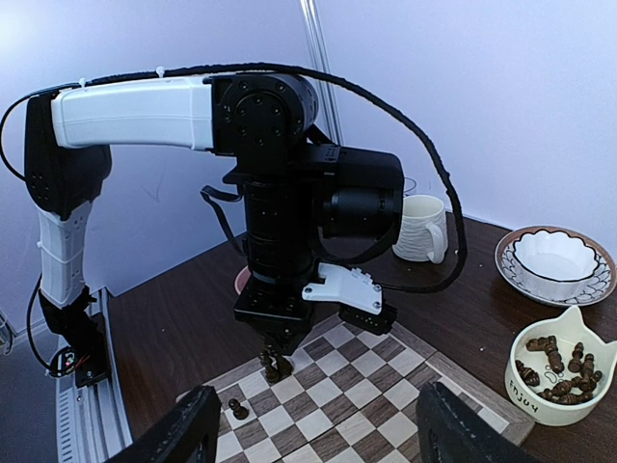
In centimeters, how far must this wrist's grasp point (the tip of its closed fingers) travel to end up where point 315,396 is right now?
26.2

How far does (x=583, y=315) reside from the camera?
0.34 metres

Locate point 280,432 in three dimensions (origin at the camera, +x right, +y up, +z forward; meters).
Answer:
(-0.034, -0.206, 0.287)

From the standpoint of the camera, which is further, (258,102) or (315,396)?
(315,396)

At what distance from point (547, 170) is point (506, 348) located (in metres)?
0.34

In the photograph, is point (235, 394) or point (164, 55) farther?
point (164, 55)

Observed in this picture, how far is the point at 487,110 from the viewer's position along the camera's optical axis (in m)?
0.53

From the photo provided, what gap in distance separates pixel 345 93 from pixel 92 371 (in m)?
0.85

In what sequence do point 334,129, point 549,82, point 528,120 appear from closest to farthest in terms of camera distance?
point 549,82
point 528,120
point 334,129

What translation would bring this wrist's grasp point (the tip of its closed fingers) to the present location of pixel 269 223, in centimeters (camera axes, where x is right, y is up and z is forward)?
(-3.6, 5.9, 16.1)

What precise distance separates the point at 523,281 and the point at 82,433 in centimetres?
64.7

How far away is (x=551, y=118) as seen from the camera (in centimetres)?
42.9

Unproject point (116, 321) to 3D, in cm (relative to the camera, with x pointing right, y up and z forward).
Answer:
(-38.4, -18.0, 54.0)

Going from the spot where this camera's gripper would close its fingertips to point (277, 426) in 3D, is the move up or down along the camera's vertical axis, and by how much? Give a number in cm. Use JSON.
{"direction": "down", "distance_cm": 15.0}

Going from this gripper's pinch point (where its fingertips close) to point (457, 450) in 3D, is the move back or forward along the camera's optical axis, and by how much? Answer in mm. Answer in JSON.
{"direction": "back", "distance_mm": 32}

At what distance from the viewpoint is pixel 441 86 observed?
0.59 metres

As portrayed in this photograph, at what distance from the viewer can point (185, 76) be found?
0.711 ft

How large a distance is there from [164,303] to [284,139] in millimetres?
493

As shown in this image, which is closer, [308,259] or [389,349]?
[308,259]

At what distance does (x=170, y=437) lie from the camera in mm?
61

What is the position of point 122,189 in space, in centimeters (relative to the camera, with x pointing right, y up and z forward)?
(-42.5, 8.8, 64.3)

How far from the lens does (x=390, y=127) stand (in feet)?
2.46

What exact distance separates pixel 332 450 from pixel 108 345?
439 millimetres

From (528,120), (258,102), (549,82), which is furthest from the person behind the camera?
(528,120)

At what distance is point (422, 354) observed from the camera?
342 millimetres

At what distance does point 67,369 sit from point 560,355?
726 millimetres

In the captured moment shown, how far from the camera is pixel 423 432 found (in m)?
0.08
